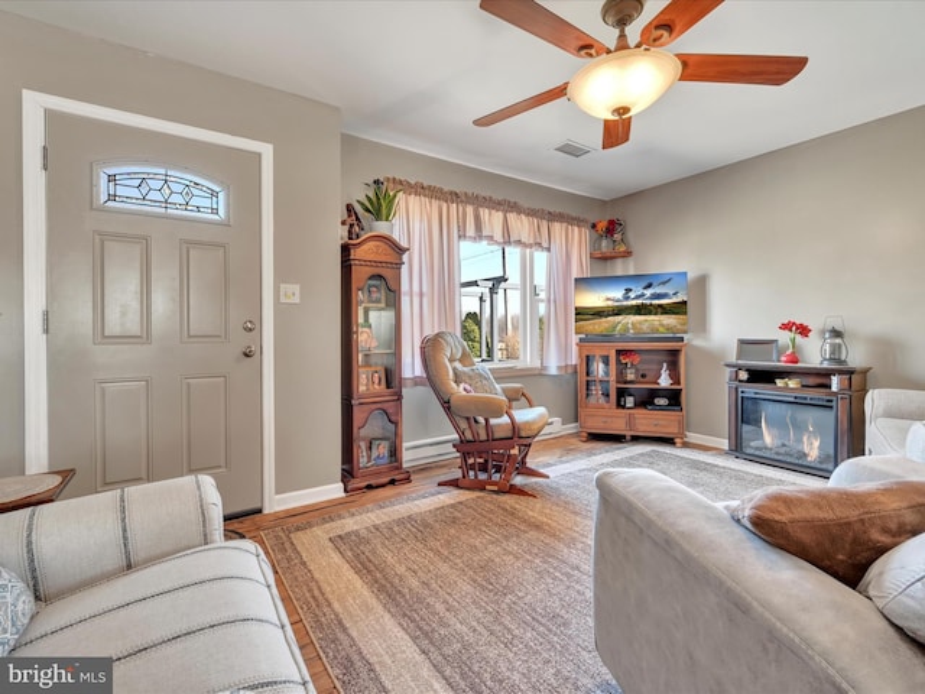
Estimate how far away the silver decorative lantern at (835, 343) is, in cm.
320.9
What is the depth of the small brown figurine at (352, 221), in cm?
305.1
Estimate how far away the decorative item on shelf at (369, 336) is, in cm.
311.1
